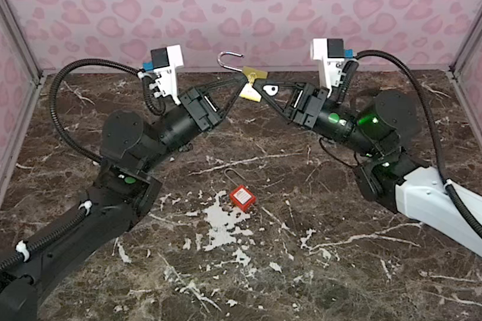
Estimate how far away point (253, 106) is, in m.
1.155
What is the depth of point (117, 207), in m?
0.578
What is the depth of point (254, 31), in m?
1.175
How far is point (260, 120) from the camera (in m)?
1.125
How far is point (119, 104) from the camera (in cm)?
115.8
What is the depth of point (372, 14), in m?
1.134
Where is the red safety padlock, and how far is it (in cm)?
(241, 197), 96.0 cm
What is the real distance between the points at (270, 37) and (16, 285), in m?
0.888
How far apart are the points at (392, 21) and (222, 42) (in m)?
0.447
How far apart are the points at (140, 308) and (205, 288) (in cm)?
12.6
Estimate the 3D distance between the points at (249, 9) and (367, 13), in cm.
30.3
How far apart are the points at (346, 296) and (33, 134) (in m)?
0.808
